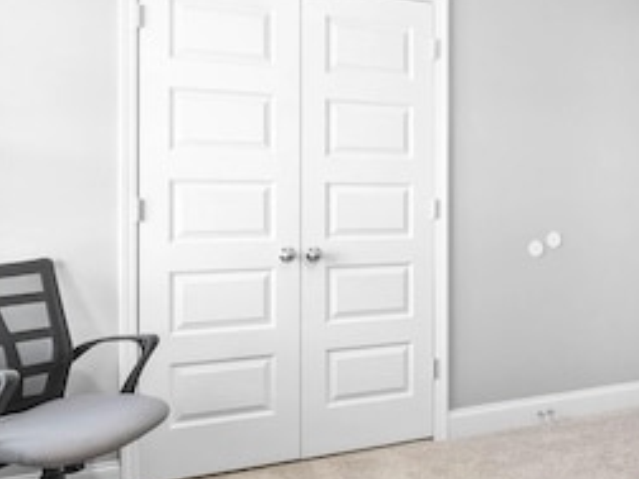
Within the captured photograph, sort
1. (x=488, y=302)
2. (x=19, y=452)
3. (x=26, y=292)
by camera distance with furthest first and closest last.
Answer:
(x=488, y=302)
(x=26, y=292)
(x=19, y=452)

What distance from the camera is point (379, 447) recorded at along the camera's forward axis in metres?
3.56

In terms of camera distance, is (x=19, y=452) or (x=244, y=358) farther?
(x=244, y=358)

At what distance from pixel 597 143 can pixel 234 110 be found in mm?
1901

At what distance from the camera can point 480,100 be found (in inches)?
142

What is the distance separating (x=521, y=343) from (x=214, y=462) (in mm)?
1539

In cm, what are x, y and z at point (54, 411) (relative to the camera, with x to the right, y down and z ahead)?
(-82, 56, 276)

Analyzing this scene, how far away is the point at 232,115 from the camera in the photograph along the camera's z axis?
3.30 metres

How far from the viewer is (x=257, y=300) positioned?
3.37m

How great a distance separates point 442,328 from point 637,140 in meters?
1.54

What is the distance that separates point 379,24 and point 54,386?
1.98m

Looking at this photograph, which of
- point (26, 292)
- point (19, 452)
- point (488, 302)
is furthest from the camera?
point (488, 302)

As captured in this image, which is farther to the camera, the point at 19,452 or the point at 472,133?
the point at 472,133

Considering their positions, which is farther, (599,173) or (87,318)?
(599,173)

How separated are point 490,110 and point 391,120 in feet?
1.77

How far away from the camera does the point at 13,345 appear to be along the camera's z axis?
2.95m

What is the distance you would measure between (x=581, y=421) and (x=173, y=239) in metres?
2.19

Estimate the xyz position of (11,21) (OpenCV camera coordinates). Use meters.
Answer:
(-1.09, -0.82, 3.09)

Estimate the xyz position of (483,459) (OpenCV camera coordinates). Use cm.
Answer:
(74, 98, 329)

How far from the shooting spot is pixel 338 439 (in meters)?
3.50

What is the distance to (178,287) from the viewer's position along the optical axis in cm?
329

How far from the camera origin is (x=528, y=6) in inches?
144

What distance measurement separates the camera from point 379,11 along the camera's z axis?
11.3 ft
